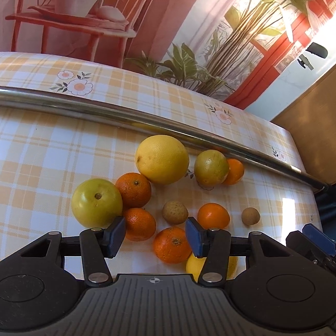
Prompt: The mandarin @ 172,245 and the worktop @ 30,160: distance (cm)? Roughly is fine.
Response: roughly 17 cm

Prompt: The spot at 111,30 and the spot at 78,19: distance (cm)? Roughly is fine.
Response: roughly 12 cm

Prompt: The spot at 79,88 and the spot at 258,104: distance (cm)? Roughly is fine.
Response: roughly 75 cm

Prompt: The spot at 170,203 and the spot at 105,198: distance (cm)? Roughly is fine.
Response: roughly 8 cm

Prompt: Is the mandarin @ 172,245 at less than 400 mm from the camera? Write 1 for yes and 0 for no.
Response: 1

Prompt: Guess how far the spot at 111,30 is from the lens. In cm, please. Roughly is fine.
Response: roughly 47 cm

